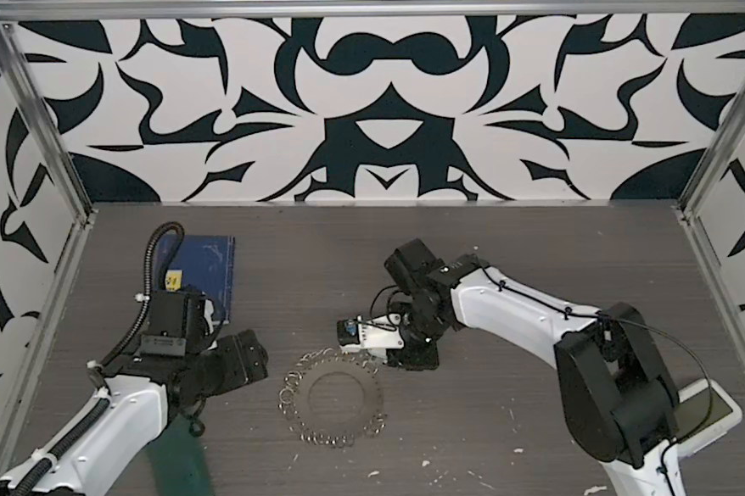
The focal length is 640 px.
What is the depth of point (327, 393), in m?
0.981
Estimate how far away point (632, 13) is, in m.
0.991
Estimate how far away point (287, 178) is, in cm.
122.6
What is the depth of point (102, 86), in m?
1.067
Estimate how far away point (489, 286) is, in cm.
72.9
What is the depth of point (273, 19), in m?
0.990
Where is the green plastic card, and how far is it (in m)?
(179, 458), 0.901 m
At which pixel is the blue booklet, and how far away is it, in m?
(205, 259), 1.127 m
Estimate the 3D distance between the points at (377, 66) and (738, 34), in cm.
57.0
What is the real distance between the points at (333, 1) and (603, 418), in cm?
73.1
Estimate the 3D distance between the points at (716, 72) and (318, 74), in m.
0.655
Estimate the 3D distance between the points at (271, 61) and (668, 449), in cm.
79.9
